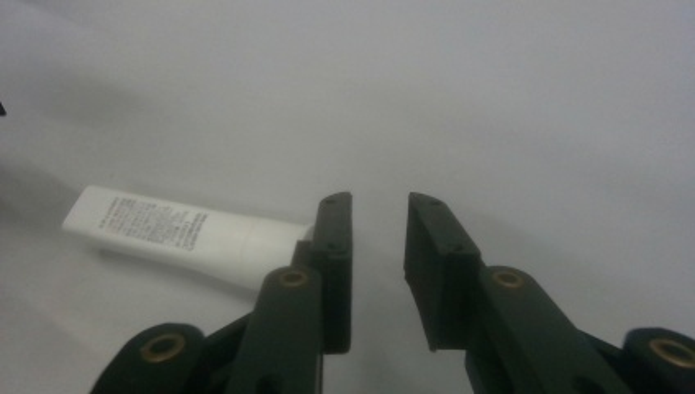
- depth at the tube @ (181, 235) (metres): 0.120
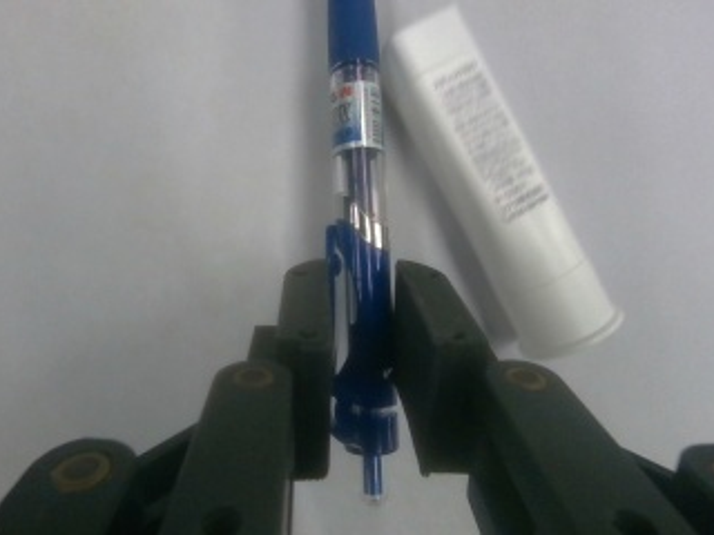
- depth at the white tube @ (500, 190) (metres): 0.119
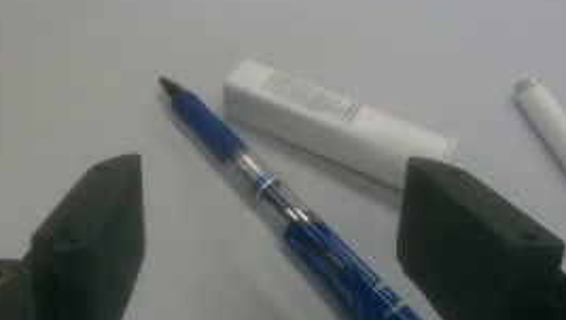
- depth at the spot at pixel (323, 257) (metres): 0.150
